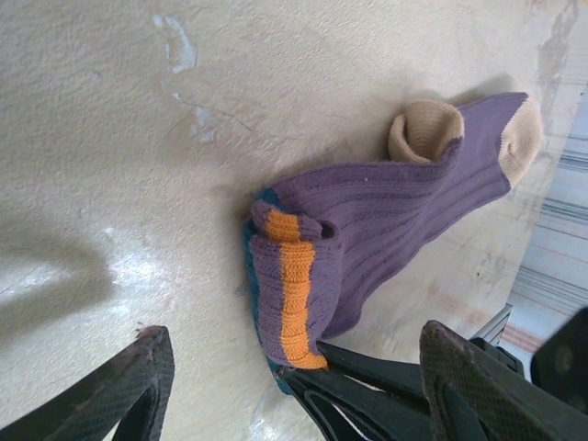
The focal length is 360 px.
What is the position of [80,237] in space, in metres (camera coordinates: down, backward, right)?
(0.005, -0.094, -0.056)

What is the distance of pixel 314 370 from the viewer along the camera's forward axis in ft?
0.470

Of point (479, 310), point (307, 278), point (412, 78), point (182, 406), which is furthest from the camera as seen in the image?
point (479, 310)

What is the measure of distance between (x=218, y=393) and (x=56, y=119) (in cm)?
12.3

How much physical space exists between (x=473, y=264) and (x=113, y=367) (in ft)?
1.183

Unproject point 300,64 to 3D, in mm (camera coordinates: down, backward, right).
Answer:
(-54, -126, 4)

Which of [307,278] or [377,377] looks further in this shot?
[377,377]

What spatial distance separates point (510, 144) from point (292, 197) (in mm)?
212

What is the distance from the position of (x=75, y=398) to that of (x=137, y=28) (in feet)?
0.270

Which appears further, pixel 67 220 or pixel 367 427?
pixel 367 427

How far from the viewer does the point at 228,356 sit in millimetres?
149

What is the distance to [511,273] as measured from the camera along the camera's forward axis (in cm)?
50.6

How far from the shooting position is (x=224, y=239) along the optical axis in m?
0.128

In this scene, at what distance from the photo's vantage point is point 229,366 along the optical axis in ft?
0.498

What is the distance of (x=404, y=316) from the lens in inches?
10.74

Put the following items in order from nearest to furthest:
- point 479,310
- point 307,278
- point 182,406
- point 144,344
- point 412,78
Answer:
1. point 144,344
2. point 307,278
3. point 182,406
4. point 412,78
5. point 479,310

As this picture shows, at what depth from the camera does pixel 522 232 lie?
472 millimetres

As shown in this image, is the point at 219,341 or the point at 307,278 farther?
the point at 219,341

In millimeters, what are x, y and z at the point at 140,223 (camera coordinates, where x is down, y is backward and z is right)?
(2, -104, -44)

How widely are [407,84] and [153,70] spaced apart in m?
0.128

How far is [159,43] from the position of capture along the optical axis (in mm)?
92

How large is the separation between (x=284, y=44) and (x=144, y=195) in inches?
2.63

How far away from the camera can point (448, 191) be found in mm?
229
